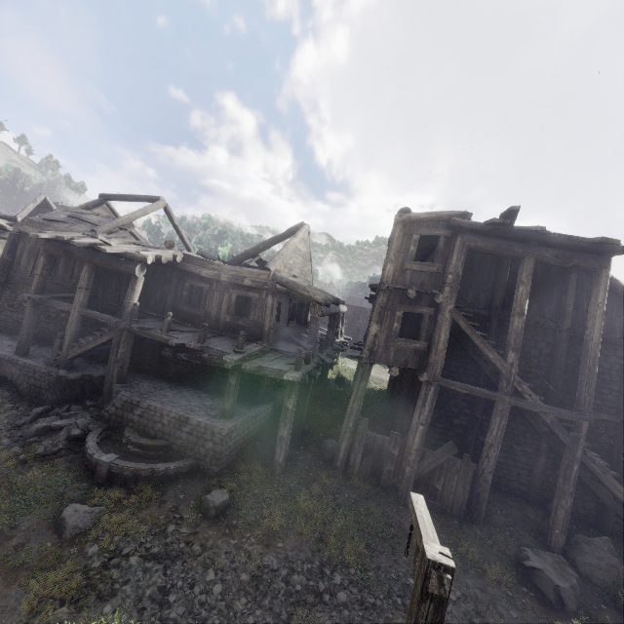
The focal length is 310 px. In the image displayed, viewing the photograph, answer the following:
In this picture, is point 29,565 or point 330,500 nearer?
point 29,565

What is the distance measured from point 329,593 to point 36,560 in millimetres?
6539

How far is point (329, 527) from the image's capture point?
867 centimetres

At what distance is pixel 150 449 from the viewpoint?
33.9ft

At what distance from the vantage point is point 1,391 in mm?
12367

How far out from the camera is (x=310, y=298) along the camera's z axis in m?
12.9

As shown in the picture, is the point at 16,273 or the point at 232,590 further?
the point at 16,273

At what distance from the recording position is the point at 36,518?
772cm

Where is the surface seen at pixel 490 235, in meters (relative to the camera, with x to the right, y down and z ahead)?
(6.52, -2.79, 11.37)

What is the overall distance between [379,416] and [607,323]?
385 inches

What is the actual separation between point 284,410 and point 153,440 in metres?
4.41

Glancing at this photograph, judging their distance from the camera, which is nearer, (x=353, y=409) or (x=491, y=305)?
(x=353, y=409)

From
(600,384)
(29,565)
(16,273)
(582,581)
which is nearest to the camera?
(29,565)

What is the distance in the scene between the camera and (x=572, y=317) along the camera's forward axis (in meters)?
12.1

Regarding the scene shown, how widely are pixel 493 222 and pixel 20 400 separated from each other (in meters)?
18.3

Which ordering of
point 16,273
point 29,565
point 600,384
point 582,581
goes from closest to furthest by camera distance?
point 29,565
point 582,581
point 600,384
point 16,273

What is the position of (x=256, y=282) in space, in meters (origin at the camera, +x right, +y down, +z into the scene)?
(-2.33, -1.26, 13.22)

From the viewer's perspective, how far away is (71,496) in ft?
27.8

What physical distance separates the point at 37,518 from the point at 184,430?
12.6 ft

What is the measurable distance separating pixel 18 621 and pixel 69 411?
652 centimetres

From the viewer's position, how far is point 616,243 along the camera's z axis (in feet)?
30.0

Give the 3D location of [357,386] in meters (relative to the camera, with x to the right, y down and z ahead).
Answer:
(1.63, 2.68, 11.20)

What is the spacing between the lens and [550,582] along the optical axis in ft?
26.9
